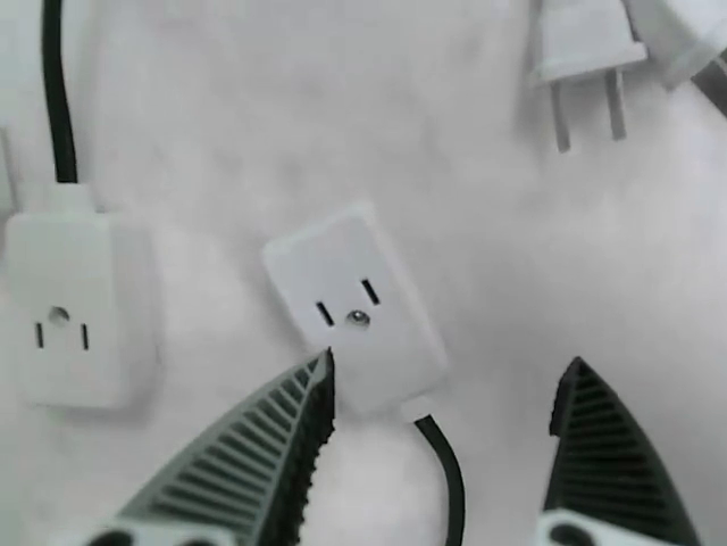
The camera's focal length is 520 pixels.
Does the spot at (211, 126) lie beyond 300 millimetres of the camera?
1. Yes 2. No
2.

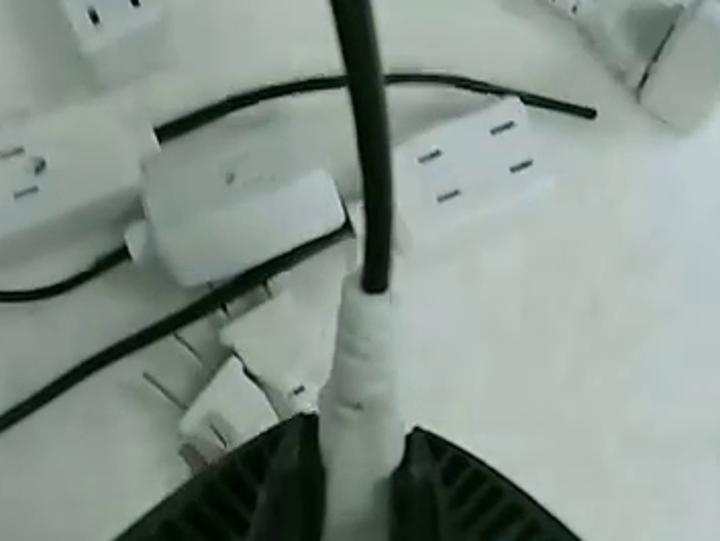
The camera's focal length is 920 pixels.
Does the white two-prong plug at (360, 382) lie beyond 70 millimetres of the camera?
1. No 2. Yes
2.

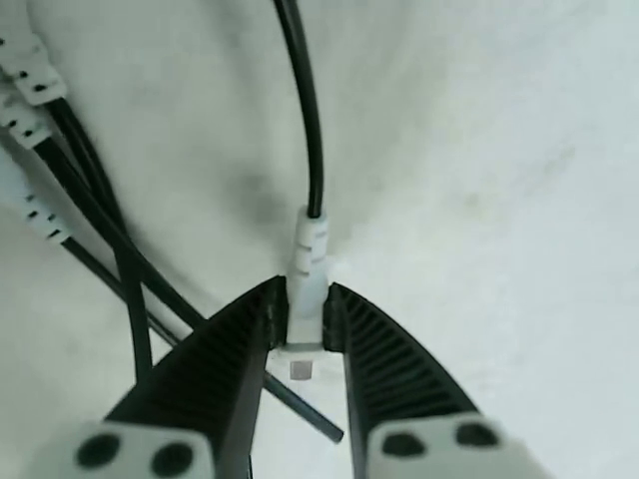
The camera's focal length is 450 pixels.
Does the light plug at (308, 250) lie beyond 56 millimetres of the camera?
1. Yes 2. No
1.

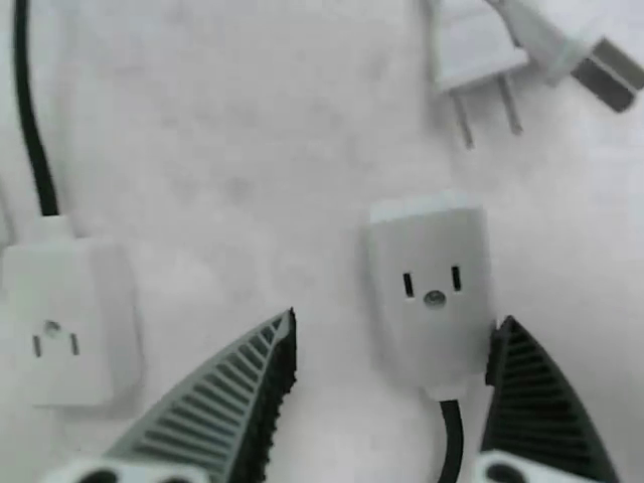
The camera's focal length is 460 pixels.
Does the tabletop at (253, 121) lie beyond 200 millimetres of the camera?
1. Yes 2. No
2.

